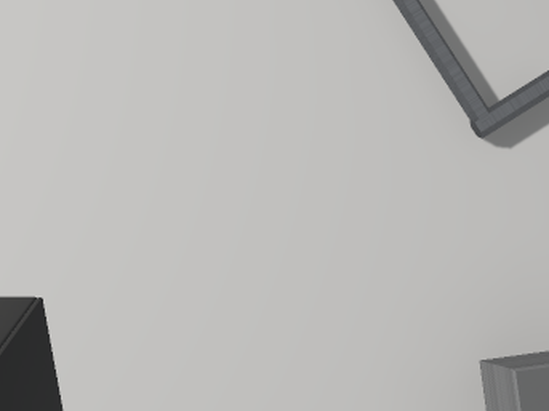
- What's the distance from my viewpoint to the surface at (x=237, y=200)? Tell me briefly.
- 29.5 cm from the camera.
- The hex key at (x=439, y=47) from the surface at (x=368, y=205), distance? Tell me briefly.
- Roughly 5.6 cm.
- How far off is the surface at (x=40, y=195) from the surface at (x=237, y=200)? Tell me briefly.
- About 6.1 cm, straight-line.
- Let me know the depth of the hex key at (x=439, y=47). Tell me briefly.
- About 29.3 cm from the camera.
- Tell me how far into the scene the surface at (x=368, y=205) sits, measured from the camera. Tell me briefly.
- Around 29.4 cm.
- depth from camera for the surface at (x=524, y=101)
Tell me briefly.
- Roughly 29.1 cm from the viewpoint.
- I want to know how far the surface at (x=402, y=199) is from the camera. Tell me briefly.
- Close to 29.4 cm.
